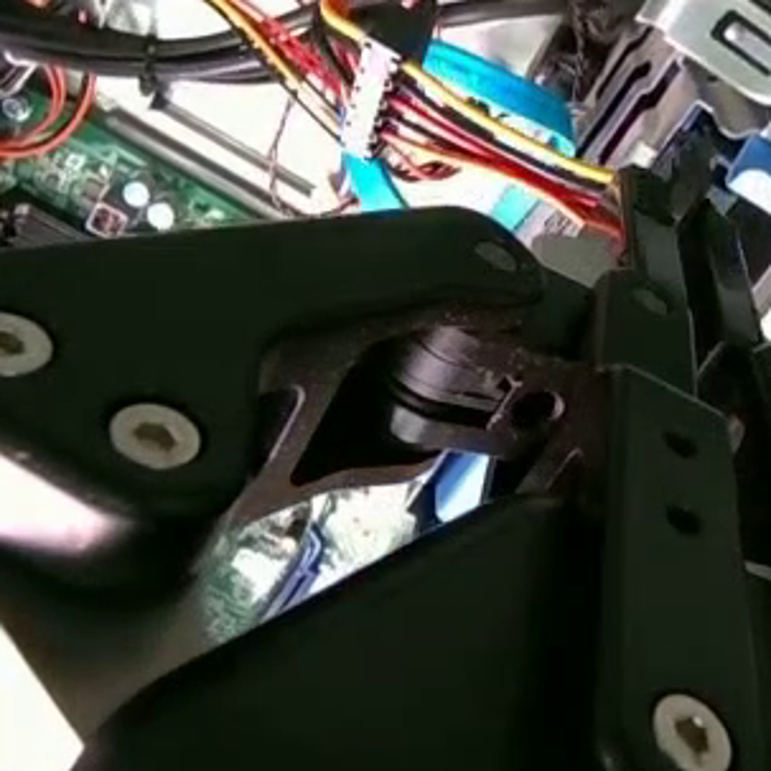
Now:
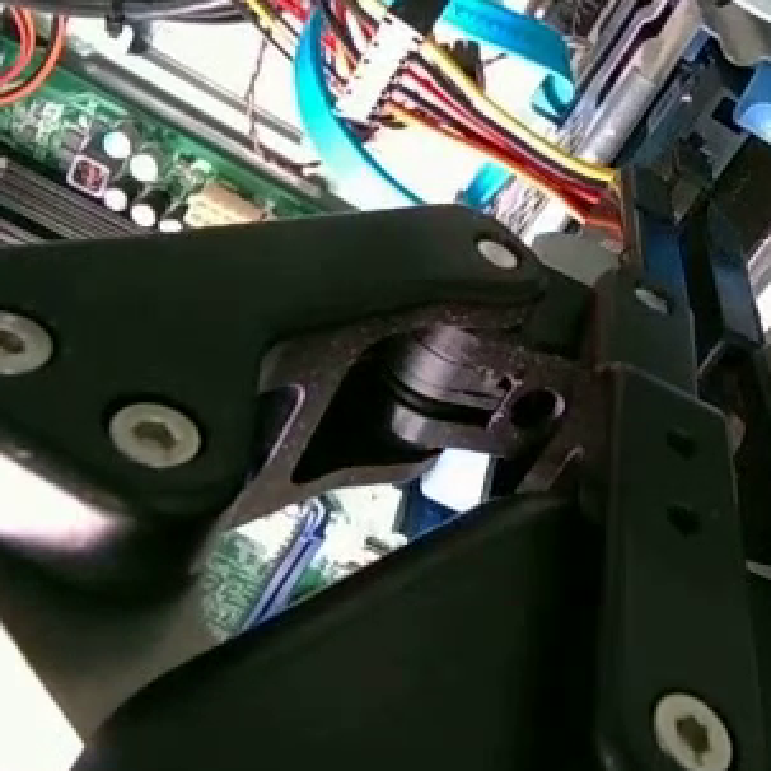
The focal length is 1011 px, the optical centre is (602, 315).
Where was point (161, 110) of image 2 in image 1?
[178, 162]
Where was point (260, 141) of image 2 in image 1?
[278, 195]
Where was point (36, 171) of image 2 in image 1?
[57, 217]
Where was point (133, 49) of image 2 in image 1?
[154, 105]
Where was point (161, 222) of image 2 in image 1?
hidden
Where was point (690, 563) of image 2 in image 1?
on the gripper
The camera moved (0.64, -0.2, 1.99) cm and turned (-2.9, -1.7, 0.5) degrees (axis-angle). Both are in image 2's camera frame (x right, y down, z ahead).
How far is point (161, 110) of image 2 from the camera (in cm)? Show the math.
Same point in image 1: (178, 162)
Lens distortion: small
With the camera's turn undone = (178, 162) rotated by (2.9, 1.7, -0.5) degrees = (208, 115)
Shift in x = 208 - 161 = 47 px
Pixels from centre = 208 - 602 = -394 px
Depth = (focal length × move right - pixels from centre × move ahead) / shift = (1011 × 0.64 - (-394) × 1.99) / 47 = (647.04 - (-784.06)) / 47 = 1431.1 / 47 = 30.4 cm
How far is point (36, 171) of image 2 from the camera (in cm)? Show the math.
Same point in image 1: (57, 217)
Lens distortion: small
With the camera's turn undone = (57, 217) rotated by (2.9, 1.7, -0.5) degrees = (91, 172)
Shift in x = 91 - 36 = 55 px
Pixels from centre = 91 - 602 = -511 px
Depth = (focal length × move right - pixels from centre × move ahead) / shift = (1011 × 0.64 - (-511) × 1.99) / 55 = (647.04 - (-1016.89)) / 55 = 1663.93 / 55 = 30.3 cm
